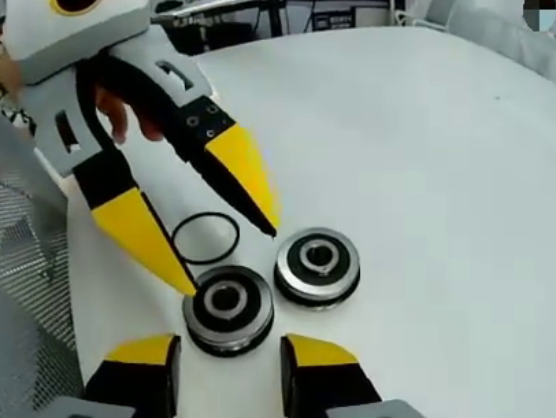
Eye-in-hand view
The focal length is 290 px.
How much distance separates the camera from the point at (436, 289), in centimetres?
About 14.6cm from the camera.
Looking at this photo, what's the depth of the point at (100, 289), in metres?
Looks like 0.147m.
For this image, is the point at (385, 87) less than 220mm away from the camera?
No.
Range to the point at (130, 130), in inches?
About 11.5in from the camera.
